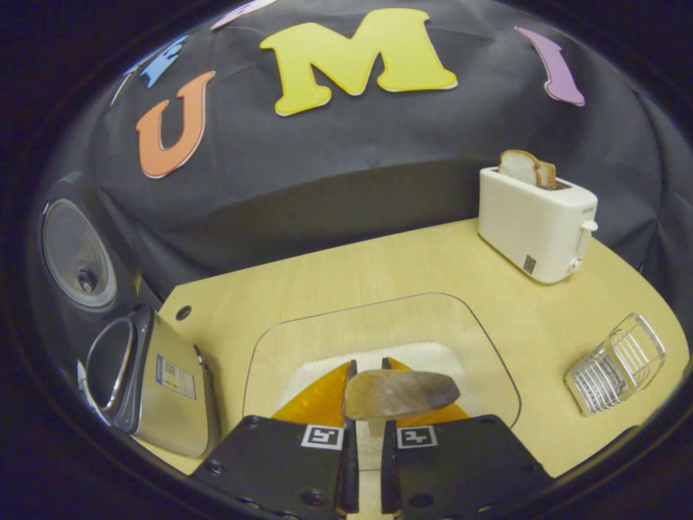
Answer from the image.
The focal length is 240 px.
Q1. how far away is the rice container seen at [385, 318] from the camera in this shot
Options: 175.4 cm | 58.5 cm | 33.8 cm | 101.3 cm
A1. 33.8 cm

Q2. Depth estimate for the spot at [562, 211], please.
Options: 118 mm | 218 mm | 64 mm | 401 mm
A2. 218 mm

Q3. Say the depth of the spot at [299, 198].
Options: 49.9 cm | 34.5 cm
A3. 49.9 cm

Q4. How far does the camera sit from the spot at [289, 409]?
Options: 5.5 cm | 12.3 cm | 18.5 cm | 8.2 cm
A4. 8.2 cm

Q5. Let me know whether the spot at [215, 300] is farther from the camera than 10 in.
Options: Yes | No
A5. Yes

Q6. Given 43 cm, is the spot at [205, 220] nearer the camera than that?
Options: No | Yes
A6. No

